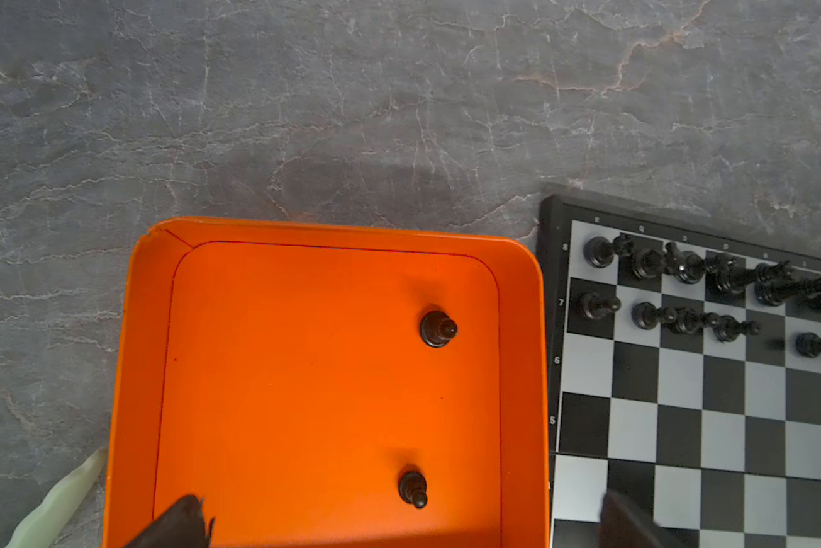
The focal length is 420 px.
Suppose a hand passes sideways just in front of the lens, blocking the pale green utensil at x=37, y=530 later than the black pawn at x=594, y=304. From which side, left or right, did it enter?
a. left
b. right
b. right

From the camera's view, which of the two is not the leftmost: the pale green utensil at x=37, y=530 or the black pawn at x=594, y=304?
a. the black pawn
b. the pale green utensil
a. the black pawn

